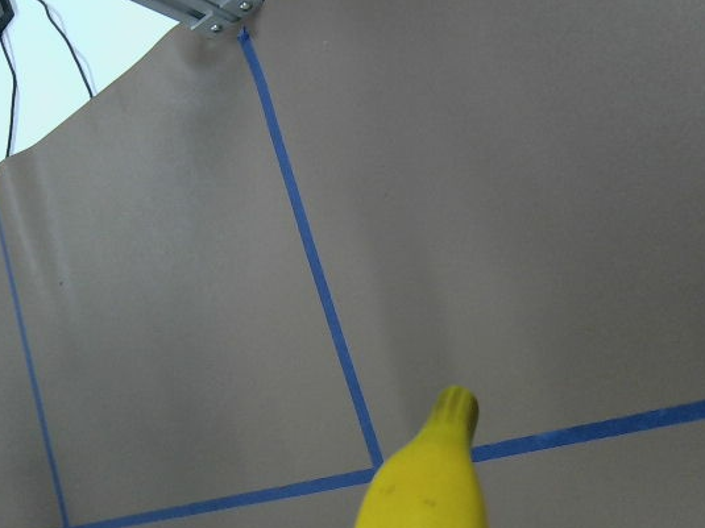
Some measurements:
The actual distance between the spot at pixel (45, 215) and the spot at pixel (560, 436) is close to 55 centimeters.
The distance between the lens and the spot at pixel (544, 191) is 37 centimeters.
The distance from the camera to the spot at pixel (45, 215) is 64 centimeters.
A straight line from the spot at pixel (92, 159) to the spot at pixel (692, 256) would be 52 centimeters long.
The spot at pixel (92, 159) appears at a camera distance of 60 centimeters.
